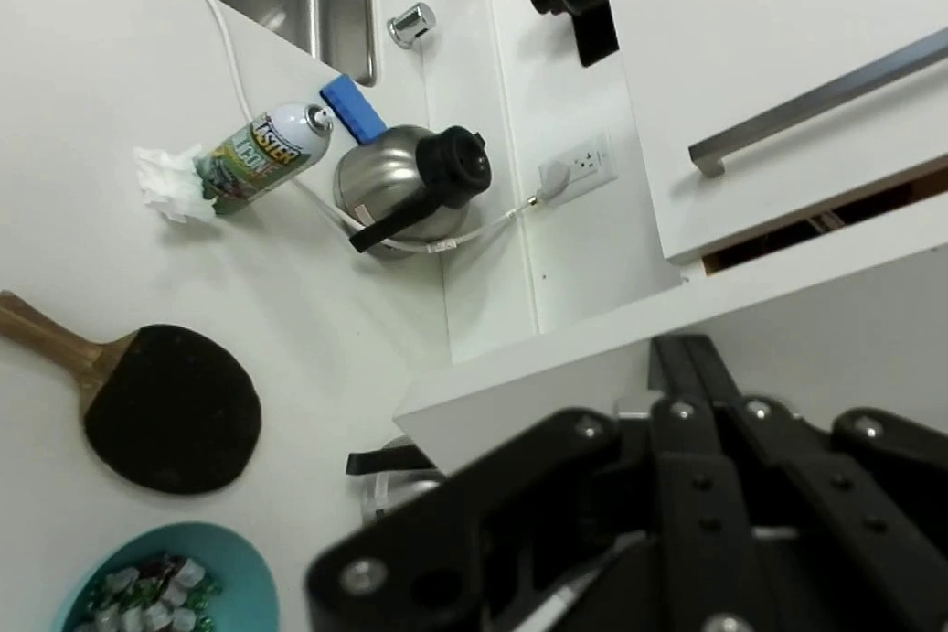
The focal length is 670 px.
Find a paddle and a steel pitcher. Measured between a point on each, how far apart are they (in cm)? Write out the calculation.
Paddle: pixel (173, 409), depth ≈ 64.2 cm
Steel pitcher: pixel (378, 176), depth ≈ 85.9 cm
Difference in the image plane ≈ 29.9 cm
Depth difference = 85.9 − 64.2 = 21.7 cm
Distance = √(difference in the image plane² + depth difference²) = √(29.9² + 21.7²) = 36.9 cm
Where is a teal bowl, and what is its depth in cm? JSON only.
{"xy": [255, 573], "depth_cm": 62.9}
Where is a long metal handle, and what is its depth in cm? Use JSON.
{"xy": [881, 70], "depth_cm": 40.7}
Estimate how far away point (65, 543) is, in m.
0.541
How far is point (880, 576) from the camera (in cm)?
7.7
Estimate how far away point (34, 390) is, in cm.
55.5
